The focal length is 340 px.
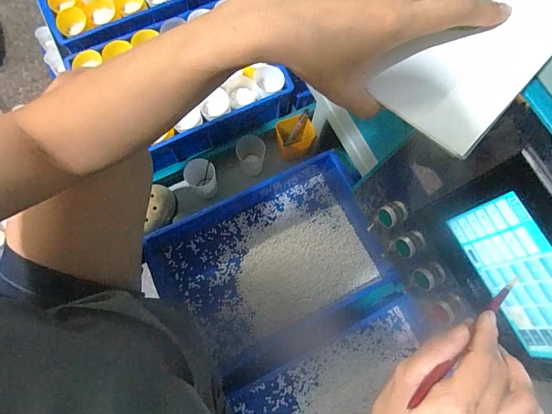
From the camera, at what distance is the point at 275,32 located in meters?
0.209

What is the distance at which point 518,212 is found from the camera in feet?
0.959

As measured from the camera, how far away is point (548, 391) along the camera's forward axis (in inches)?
13.16

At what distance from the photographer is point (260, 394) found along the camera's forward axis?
630 millimetres

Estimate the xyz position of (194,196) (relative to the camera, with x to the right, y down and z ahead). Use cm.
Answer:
(-18.9, -2.3, 78.7)

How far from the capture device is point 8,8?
1470mm

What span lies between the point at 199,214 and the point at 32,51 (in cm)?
142.2

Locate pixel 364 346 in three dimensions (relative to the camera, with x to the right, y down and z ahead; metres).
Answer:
(0.169, 0.268, 0.649)

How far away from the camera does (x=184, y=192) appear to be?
2.572ft

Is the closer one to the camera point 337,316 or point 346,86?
point 346,86

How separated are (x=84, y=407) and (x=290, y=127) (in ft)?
2.073

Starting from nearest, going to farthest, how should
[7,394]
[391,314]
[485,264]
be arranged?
[7,394], [485,264], [391,314]

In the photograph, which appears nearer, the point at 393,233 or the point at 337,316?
the point at 393,233

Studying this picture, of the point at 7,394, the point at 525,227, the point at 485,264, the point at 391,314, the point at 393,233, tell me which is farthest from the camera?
the point at 391,314

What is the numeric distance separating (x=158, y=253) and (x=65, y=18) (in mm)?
539

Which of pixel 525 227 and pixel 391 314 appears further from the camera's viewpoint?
pixel 391 314

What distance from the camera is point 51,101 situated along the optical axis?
0.256m

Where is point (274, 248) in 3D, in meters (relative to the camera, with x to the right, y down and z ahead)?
(-0.003, 0.086, 0.699)

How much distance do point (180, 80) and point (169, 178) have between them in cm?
52.4

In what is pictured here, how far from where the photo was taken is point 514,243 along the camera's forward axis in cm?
30.7

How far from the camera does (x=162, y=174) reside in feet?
2.387

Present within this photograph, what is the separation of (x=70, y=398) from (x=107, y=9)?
77.2 cm

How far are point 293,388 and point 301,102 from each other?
0.580 metres
